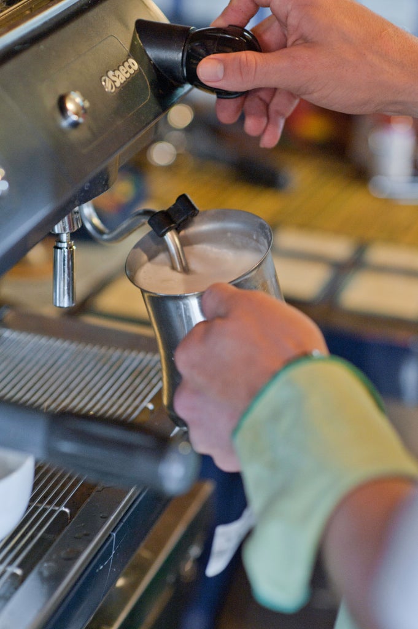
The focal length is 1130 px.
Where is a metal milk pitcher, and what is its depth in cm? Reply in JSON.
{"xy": [189, 304], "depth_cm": 66.9}
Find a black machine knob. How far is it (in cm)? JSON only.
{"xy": [191, 50], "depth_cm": 71.9}
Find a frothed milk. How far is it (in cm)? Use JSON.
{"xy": [199, 266], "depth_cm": 72.9}
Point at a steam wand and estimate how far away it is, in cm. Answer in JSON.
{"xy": [156, 223], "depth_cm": 71.2}
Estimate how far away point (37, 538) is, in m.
0.714
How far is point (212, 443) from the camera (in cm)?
61.5
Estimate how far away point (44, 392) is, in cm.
81.3
